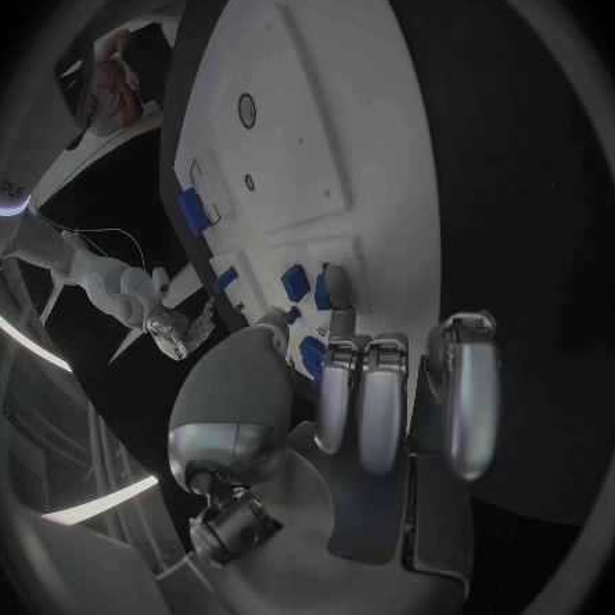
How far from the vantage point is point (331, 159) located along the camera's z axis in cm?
9.3

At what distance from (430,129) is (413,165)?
0.059 feet

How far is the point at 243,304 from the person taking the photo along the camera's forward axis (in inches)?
13.08

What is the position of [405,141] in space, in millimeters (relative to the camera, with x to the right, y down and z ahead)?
(47, -65, 70)

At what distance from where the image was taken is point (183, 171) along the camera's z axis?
25.5 cm

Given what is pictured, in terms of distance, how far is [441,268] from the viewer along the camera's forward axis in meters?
0.091

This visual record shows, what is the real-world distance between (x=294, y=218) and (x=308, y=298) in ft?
0.219

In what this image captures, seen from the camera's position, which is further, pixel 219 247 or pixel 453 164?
pixel 219 247

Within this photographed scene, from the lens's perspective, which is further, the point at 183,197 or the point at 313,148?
the point at 183,197

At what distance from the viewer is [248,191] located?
0.514 ft

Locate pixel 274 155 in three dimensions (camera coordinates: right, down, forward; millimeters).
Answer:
(-23, -86, 115)

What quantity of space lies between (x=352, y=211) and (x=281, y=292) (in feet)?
0.407

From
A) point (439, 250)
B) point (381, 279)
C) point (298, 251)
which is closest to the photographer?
point (439, 250)

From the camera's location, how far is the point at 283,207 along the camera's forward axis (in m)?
0.138

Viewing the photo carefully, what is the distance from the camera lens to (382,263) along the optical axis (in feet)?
0.380

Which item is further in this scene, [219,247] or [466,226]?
[219,247]

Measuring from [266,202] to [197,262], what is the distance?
506 millimetres

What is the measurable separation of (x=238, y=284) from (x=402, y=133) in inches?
10.81

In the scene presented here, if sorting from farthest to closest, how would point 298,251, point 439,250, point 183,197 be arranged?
point 183,197
point 298,251
point 439,250

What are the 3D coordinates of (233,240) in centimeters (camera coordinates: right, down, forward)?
(-10.7, -7.8, 25.3)

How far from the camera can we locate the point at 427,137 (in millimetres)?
62

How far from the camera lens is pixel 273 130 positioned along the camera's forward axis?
104 mm

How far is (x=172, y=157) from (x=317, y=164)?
37.9 cm
